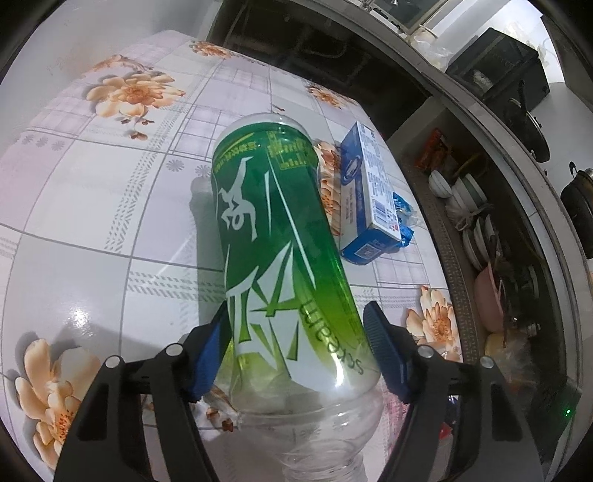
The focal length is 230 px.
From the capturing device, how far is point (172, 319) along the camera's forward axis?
0.360 feet

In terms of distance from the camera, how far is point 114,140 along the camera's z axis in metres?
0.132

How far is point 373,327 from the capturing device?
0.097 m

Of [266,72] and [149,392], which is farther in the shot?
[266,72]

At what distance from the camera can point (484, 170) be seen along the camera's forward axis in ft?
2.866

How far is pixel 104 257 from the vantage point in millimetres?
101

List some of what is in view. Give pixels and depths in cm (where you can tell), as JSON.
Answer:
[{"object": "floral counter", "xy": [74, 208]}, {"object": "green bottle", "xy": [282, 252], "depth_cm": 9.1}]

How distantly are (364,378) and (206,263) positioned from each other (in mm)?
110

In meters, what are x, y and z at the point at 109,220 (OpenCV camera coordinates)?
(-0.121, -0.020, 0.111)

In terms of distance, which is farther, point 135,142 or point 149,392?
point 135,142

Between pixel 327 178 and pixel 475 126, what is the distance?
28.26 inches

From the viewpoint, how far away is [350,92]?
105.4cm

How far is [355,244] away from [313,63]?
4.035ft

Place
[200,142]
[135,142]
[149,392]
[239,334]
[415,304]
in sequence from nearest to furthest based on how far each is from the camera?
[149,392] < [239,334] < [135,142] < [200,142] < [415,304]

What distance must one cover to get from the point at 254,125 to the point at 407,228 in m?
0.192

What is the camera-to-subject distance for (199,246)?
0.453ft

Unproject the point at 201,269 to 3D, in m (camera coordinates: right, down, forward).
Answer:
(-0.058, 0.011, 0.132)

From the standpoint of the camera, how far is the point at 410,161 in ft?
2.826
